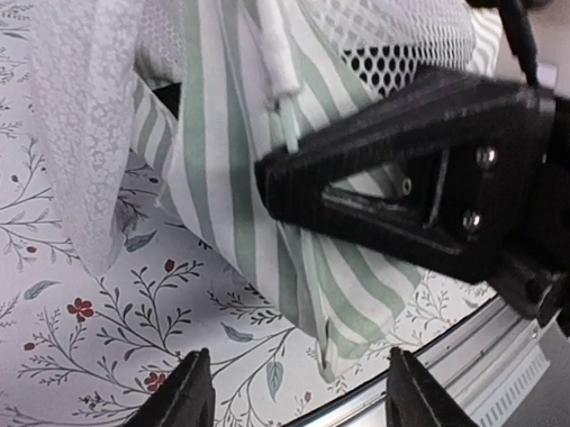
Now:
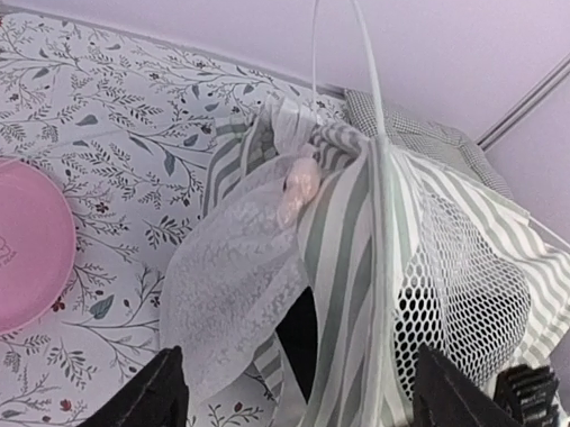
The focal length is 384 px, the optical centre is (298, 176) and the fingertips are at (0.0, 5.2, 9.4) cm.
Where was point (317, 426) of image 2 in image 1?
[211, 142]
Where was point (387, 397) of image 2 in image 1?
[299, 42]
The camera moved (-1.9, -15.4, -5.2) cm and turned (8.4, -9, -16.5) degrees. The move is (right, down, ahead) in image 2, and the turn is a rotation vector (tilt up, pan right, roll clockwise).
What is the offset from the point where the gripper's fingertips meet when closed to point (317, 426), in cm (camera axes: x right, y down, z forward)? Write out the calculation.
Match in image 1: (211, 142)
Lens distortion: too large to triangulate
Depth by eye ~ 19.8 cm
Right of the camera ~ 1.1 cm
Down from the camera ~ 15.1 cm
Offset = (right, down, depth) - fingertips = (1.1, 15.1, 19.8) - (0.0, 5.2, 9.4) = (1.1, 9.9, 10.4) cm
Between the fingers? no
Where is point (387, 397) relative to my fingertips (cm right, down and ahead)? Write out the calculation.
Match in image 1: (299, 42)
Lens distortion: too large to triangulate
Depth by eye ~ 20.3 cm
Right of the camera ~ 5.4 cm
Down from the camera ~ 13.5 cm
Offset = (right, down, depth) - fingertips = (5.4, 13.5, 20.3) - (0.0, 5.2, 9.4) = (5.4, 8.3, 10.9) cm
Between the fingers? no
